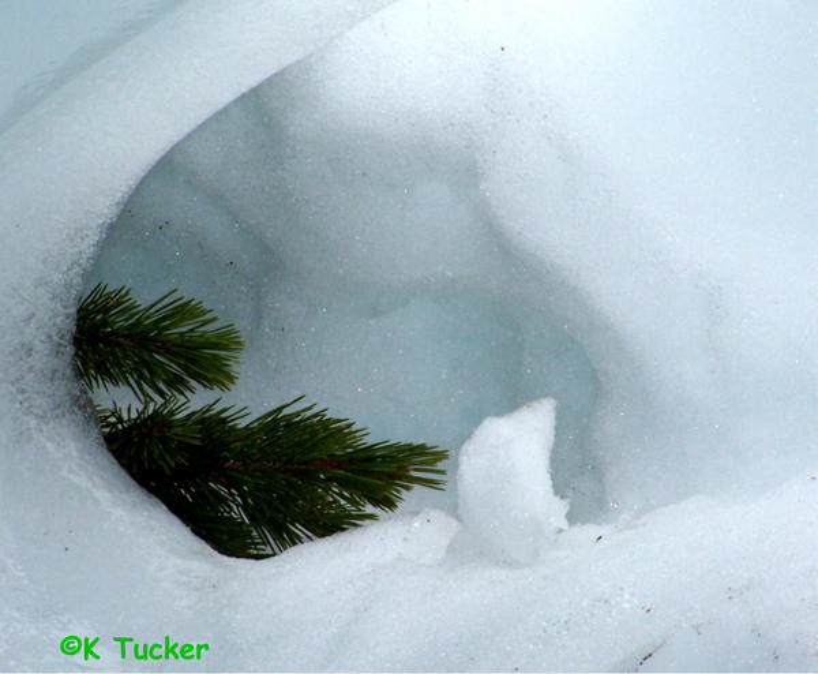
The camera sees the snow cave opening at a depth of 1.10 meters.
